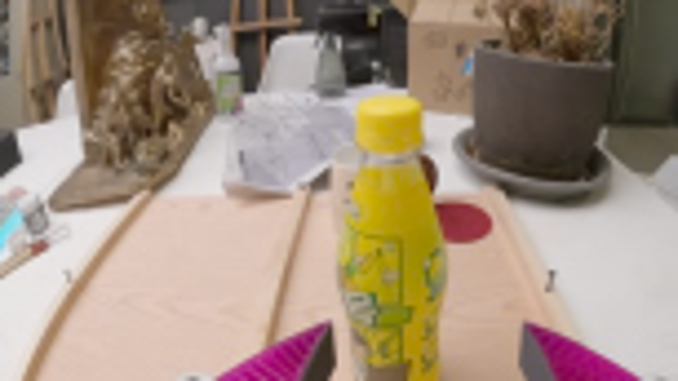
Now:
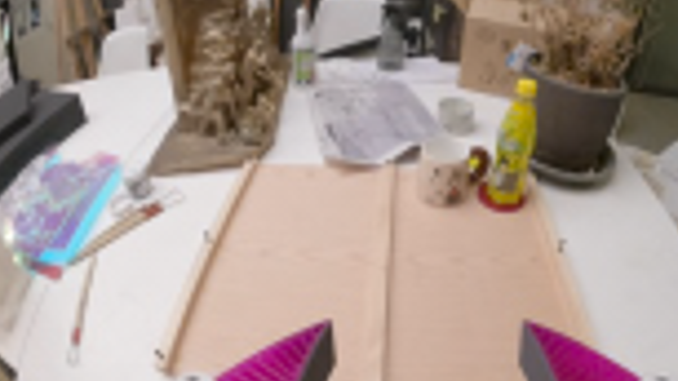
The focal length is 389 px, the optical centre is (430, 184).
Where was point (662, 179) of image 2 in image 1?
[664, 194]
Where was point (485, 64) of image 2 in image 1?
[437, 75]
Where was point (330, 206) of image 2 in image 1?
[215, 243]
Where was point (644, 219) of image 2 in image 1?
[661, 233]
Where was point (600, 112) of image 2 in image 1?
[582, 95]
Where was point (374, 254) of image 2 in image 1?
[252, 307]
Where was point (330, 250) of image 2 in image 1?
[200, 301]
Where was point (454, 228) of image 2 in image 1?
hidden
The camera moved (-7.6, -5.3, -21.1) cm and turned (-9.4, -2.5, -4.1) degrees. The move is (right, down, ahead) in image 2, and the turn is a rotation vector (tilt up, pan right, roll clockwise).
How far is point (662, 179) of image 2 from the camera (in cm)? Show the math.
In image 1: (664, 194)
Lens distortion: too large to triangulate
Estimated depth ≈ 128.7 cm
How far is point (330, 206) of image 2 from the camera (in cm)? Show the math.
In image 1: (215, 243)
Lens distortion: too large to triangulate
Estimated depth ≈ 64.9 cm
